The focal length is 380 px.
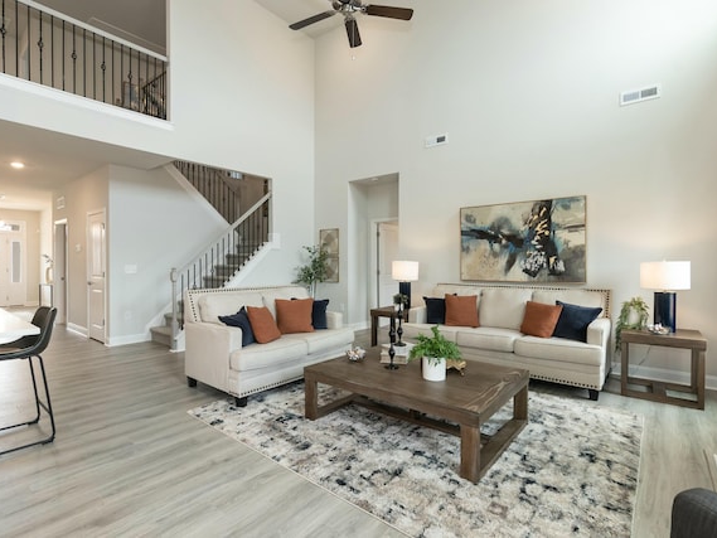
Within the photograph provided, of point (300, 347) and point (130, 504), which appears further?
point (300, 347)

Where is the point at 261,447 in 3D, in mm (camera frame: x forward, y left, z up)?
(2595, 670, -1227)

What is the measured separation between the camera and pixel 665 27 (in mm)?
4180

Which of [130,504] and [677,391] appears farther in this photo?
[677,391]

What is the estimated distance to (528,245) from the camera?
198 inches

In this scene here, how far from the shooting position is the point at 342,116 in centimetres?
700

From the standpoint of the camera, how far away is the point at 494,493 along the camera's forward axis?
212 cm

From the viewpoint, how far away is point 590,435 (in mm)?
2845

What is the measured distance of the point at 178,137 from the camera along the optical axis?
16.9ft

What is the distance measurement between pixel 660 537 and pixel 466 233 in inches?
162

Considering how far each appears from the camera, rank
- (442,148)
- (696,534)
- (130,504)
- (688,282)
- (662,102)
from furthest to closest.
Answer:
1. (442,148)
2. (662,102)
3. (688,282)
4. (130,504)
5. (696,534)

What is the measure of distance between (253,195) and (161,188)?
2.65 meters

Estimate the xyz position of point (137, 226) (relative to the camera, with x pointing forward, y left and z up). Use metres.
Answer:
(6.10, 3.60, 0.70)

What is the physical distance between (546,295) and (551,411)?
165 centimetres

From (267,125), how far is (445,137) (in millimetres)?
3004

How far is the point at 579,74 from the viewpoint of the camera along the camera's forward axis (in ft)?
15.4

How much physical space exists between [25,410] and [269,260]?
3981mm

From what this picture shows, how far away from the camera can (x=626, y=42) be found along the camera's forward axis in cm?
440

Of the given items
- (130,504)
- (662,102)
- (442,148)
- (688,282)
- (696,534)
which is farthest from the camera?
(442,148)

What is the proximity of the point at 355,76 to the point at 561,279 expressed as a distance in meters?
4.81

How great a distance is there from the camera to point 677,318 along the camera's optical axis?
4.13m

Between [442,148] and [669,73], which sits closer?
[669,73]

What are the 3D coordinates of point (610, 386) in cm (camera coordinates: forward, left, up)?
(401, -260, -121)
